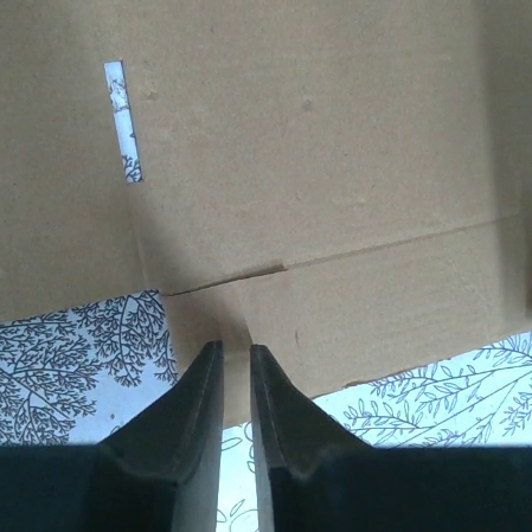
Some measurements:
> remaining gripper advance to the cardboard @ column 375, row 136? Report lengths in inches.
2.1 inches in the pointing direction.
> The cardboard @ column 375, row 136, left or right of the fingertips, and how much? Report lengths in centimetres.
Something like 4.1 centimetres right.
